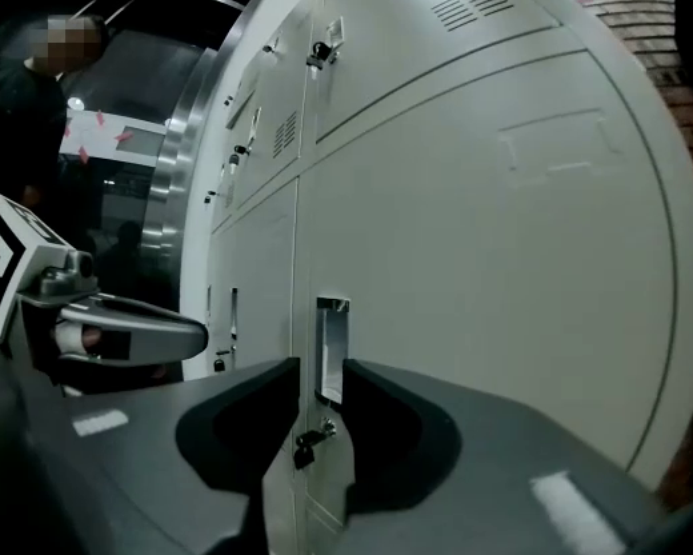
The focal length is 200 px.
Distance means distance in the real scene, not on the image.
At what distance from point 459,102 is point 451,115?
0.040 feet

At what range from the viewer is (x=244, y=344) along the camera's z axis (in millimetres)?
330

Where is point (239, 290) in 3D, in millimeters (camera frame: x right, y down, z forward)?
(-206, 26, 357)

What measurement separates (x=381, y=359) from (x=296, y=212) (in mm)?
186

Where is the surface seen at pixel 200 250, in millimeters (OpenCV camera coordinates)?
(-525, -94, 615)

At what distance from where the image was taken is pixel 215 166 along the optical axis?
24.68 inches

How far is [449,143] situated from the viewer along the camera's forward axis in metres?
0.110

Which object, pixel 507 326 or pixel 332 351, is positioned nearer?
pixel 507 326

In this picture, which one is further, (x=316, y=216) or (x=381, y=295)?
(x=316, y=216)

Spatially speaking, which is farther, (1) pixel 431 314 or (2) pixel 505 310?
(1) pixel 431 314

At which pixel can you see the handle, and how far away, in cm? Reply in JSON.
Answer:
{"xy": [331, 350], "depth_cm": 17.8}

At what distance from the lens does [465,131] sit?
0.335 feet

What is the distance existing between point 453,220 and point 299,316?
6.84 inches

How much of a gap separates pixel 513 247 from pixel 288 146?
300mm

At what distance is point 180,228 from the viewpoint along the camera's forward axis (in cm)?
56.8

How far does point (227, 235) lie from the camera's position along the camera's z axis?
446mm

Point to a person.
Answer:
(15, 114)

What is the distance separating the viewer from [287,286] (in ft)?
0.776

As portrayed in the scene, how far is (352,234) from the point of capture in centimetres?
16.8
